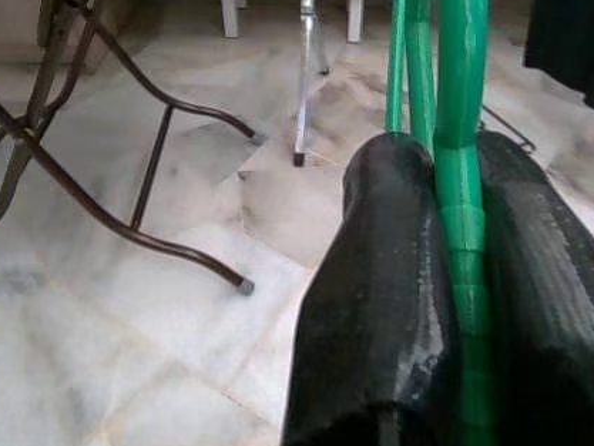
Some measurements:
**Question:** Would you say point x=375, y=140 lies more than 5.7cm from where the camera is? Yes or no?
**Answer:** yes

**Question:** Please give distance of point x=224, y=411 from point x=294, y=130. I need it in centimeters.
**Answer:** 73.3cm

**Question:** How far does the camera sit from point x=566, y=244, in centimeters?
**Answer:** 6.2cm

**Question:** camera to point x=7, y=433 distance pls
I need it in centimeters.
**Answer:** 87.5cm

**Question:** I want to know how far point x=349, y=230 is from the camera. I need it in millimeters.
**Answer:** 69mm

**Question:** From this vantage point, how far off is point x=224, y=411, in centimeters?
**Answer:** 89.1cm

